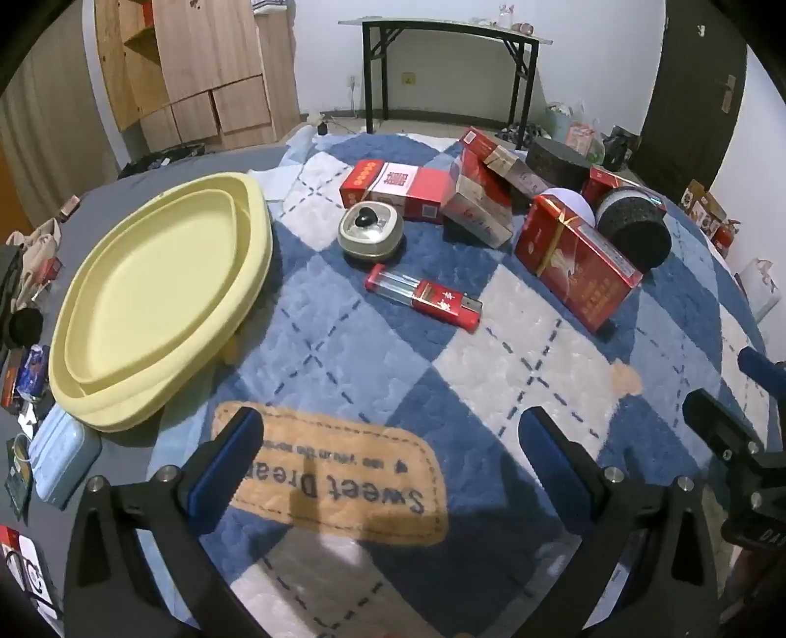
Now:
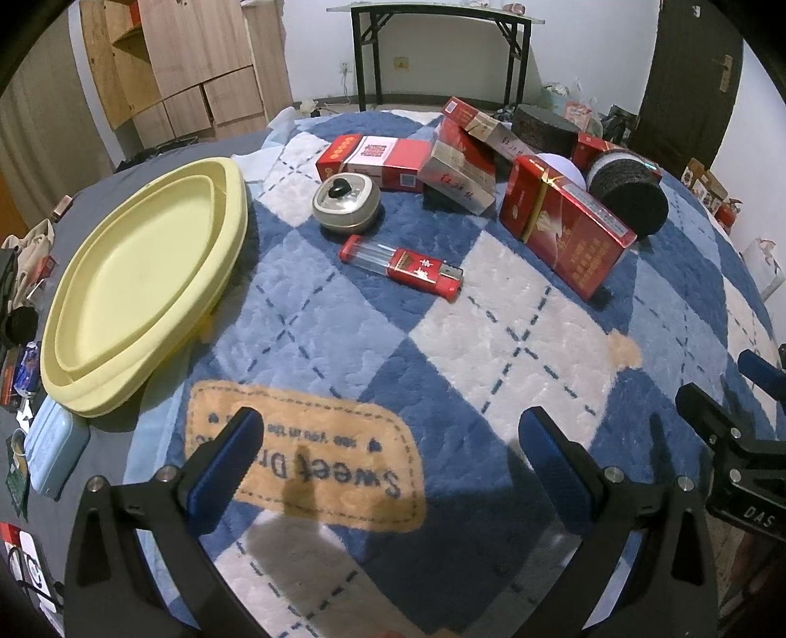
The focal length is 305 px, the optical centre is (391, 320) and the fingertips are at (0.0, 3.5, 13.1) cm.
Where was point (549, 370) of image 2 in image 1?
[558, 398]
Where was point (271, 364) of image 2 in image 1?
[299, 388]
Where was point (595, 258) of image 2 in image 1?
[604, 296]
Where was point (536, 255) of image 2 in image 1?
[548, 289]
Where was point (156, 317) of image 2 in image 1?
[180, 337]
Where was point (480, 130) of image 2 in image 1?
[499, 165]
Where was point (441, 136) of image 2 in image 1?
[463, 169]
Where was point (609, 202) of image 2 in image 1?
[618, 240]
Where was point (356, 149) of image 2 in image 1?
[378, 176]
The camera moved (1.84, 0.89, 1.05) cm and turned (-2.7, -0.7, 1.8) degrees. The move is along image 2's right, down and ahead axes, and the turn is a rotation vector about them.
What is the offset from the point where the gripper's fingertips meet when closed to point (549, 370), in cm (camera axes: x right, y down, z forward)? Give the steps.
Match in image 1: (558, 398)
Lens distortion: too large to triangulate
Depth ≈ 15.8 cm
Right of the camera ≈ 9.2 cm
Down from the camera ≈ 2.9 cm
Offset = (right, down, depth) - fingertips = (9.2, 2.9, 15.8) - (0.0, 3.5, 13.1) = (9.2, -0.6, 2.7) cm
Between the fingers? no
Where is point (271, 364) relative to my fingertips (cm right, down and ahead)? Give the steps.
Match in image 1: (299, 388)
Lens distortion: too large to triangulate
Depth ≈ 17.0 cm
Right of the camera ≈ -7.1 cm
Down from the camera ≈ 2.6 cm
Offset = (right, down, depth) - fingertips = (-7.1, 2.6, 17.0) - (0.0, 3.5, 13.1) = (-7.1, -0.9, 3.9) cm
Between the fingers? no
